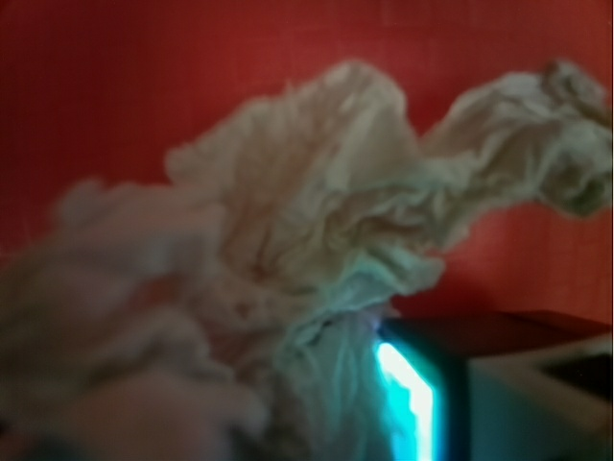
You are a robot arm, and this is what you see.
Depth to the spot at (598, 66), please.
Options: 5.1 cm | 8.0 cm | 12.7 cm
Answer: 5.1 cm
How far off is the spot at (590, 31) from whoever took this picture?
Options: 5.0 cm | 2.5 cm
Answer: 5.0 cm
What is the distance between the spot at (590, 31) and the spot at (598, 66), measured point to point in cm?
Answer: 0.7 cm
